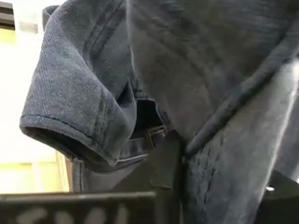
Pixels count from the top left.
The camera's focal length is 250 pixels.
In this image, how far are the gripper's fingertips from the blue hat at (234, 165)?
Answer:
4.7 centimetres
